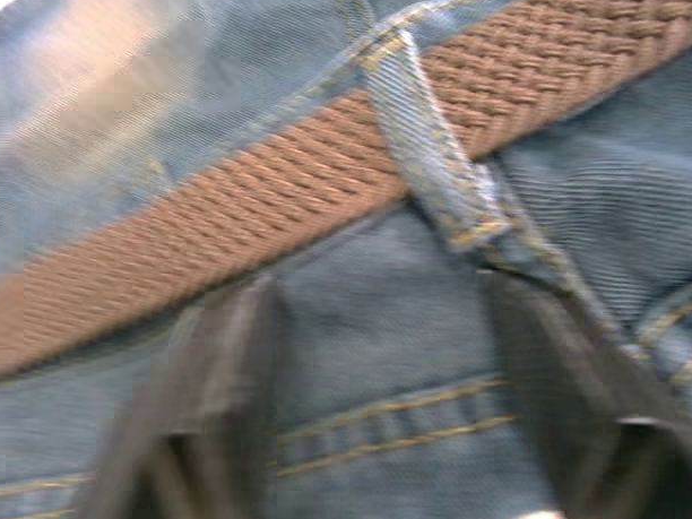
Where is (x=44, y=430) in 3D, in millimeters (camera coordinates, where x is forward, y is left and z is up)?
(118, 81, -46)

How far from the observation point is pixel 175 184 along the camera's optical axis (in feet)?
0.421

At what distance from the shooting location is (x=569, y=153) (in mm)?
90

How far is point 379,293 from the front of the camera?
9.8 cm

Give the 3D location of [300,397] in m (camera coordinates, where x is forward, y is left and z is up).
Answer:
(0.099, 0.010, -0.031)

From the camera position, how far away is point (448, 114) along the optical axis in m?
0.093

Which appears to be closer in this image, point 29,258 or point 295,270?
point 295,270

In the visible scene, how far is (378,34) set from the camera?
3.98 inches

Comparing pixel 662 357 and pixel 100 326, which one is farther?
pixel 100 326

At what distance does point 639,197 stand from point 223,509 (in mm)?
90

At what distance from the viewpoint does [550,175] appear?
0.292ft

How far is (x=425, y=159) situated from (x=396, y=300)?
0.101ft

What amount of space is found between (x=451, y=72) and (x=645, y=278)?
0.057 meters

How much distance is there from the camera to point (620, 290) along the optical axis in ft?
0.272

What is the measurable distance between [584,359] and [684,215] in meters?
0.039

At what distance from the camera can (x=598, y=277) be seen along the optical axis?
0.277 ft

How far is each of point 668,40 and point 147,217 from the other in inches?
4.93

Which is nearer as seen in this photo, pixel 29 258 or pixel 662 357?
pixel 662 357

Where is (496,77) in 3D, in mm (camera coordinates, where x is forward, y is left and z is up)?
(93, -32, 39)

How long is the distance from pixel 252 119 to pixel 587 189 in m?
0.089

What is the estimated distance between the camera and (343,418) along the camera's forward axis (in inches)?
3.75
